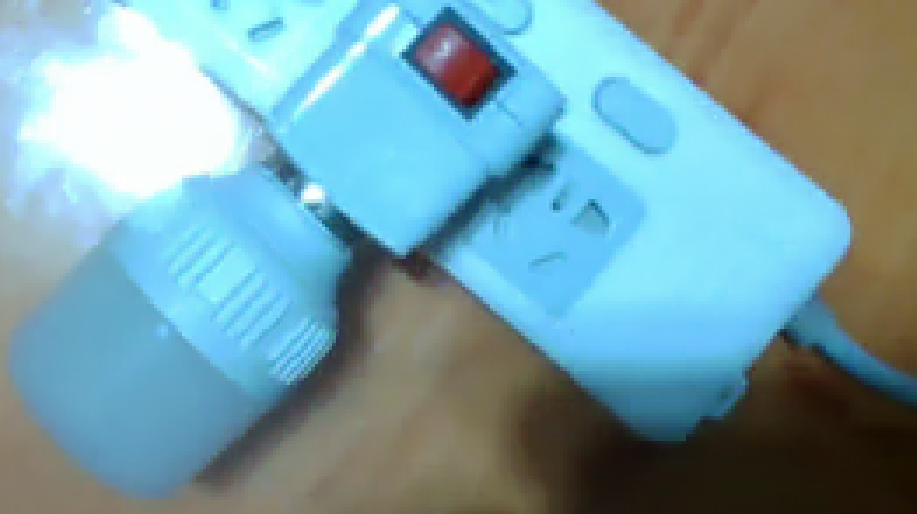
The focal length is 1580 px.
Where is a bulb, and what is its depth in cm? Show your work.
Location: (180, 330)
Edges: (57, 442), (320, 201)
Apparent size = √((320 - 57)² + (442 - 201)²) = 357 px
True size ≈ 6.9 cm
Distance = focal length · true size / apparent size = 1580 · 6.9 / 357 = 30.5 cm
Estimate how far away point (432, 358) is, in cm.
39.4
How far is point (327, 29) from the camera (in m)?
0.363
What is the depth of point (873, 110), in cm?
39.3
